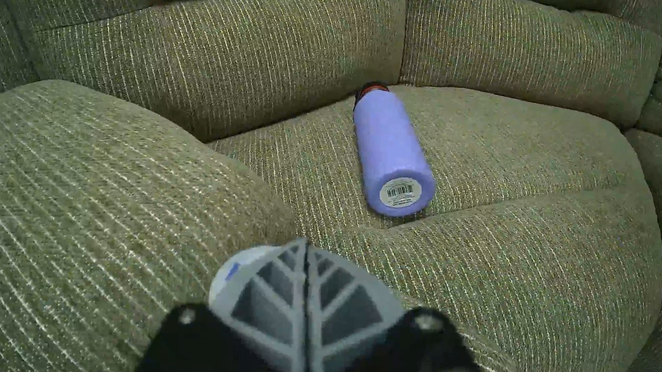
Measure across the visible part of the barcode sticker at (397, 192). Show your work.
Actual span: about 4.4 cm
Endpoints: (380, 198), (421, 186)
Apparent span = sqrt((421 - 380)^2 + (198 - 186)^2) = 43 px
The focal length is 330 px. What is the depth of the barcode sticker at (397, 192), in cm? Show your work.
Depth = focal length * actual span / apparent span = 330 * 4.4 / 43 = 33.8 cm
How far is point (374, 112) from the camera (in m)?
0.429
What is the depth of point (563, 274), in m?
0.320
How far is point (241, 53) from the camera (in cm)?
46.8
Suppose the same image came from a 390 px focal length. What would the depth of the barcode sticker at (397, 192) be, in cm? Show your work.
Depth = focal length * actual span / apparent span = 390 * 4.4 / 43 = 39.9 cm
